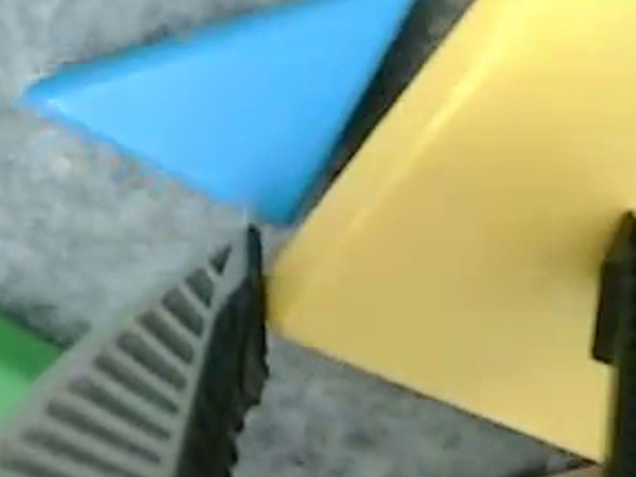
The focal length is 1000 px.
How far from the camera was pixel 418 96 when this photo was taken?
0.120 metres

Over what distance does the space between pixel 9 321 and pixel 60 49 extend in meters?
0.044

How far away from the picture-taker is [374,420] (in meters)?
0.146

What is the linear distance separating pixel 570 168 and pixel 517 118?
1.0cm

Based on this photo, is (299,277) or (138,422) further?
(299,277)

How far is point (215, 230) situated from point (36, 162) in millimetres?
24

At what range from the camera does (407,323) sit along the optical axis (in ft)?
0.434

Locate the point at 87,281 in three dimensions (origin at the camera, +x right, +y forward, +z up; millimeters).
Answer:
(-31, 138, -6)

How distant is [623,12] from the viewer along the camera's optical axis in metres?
0.110

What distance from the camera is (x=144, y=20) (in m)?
0.115

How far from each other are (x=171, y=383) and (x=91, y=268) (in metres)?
0.039

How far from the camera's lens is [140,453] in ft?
0.306

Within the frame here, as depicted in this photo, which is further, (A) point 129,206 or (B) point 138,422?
(A) point 129,206

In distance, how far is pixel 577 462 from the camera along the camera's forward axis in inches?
5.93

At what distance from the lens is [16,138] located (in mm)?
127

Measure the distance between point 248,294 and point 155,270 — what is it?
0.022 meters

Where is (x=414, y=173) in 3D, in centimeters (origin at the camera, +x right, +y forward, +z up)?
(1.2, 12.0, 0.8)

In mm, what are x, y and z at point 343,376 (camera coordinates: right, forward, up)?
(4, 142, -19)

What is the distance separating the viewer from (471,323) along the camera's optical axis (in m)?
0.133
